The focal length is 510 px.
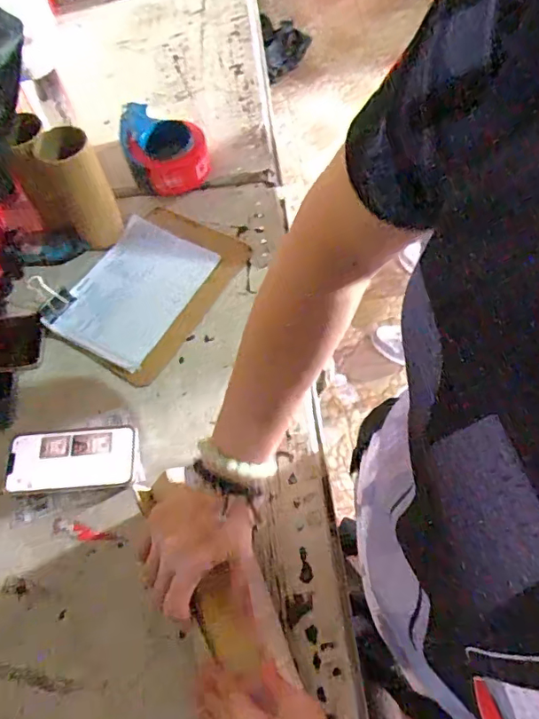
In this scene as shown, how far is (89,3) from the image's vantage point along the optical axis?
3.494 ft

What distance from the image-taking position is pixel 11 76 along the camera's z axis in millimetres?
703

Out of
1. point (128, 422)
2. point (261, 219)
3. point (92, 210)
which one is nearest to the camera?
point (128, 422)

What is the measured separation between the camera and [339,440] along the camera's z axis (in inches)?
56.80

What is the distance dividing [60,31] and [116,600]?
3.417 feet

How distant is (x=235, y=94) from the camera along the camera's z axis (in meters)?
0.92

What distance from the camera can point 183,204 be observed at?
0.79 m

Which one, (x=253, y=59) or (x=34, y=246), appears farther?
(x=253, y=59)

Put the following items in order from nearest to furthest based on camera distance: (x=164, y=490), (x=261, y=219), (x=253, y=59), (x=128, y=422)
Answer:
(x=164, y=490), (x=128, y=422), (x=261, y=219), (x=253, y=59)

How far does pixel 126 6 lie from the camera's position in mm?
1058

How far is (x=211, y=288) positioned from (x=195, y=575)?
1.318ft

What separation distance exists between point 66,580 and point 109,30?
102.3cm

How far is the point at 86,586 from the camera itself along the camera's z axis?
0.53 meters

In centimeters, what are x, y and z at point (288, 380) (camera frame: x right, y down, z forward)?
(1.6, 1.7, 42.4)

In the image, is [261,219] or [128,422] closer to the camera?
[128,422]

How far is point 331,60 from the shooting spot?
95.36 inches

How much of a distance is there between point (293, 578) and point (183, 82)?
0.86 m

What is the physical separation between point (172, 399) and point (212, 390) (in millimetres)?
51

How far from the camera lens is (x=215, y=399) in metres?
0.63

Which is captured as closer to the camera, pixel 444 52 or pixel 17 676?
pixel 444 52

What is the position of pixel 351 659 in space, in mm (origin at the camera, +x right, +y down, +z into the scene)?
(79, 289, 490)

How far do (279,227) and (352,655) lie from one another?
1.828ft

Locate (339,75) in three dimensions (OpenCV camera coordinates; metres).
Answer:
(0.306, -1.250, 2.244)
